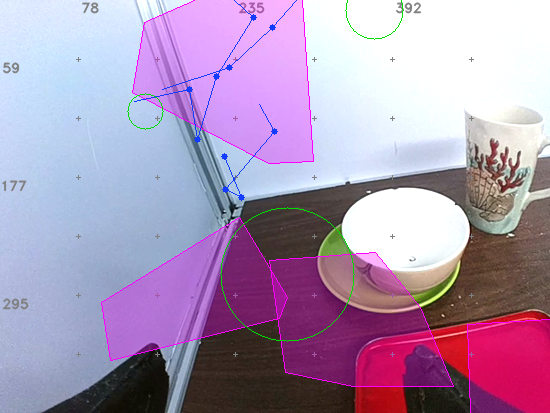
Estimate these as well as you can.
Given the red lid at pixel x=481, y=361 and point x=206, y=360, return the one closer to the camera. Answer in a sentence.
Checking the red lid at pixel x=481, y=361 against point x=206, y=360, the one with less depth is the red lid at pixel x=481, y=361.
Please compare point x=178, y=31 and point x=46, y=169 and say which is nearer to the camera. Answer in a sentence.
Between point x=178, y=31 and point x=46, y=169, the one more in the foreground is point x=46, y=169.
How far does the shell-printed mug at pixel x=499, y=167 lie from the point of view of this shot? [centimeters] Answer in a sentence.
The camera sees the shell-printed mug at pixel x=499, y=167 at a depth of 23.1 cm.
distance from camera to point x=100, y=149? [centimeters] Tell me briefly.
From the lens, point x=100, y=149 is about 24.2 cm away.
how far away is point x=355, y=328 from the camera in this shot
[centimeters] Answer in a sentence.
From where the picture was taken, point x=355, y=328 is about 24.2 cm away.
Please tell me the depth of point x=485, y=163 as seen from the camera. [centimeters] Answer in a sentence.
From the viewpoint of this photo, point x=485, y=163 is 24.3 cm away.
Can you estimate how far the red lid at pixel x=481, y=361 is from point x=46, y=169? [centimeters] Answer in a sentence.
The distance separating point x=46, y=169 and the red lid at pixel x=481, y=361 is roughly 38.2 cm.
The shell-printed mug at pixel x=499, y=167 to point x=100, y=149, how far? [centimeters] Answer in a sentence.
The vector from the shell-printed mug at pixel x=499, y=167 to point x=100, y=149 has a length of 39.9 cm.
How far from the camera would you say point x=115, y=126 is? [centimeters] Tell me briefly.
Point x=115, y=126 sits 26.7 cm from the camera.
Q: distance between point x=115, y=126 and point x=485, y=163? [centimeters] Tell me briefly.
From point x=115, y=126 to point x=485, y=163 it is 39.2 cm.
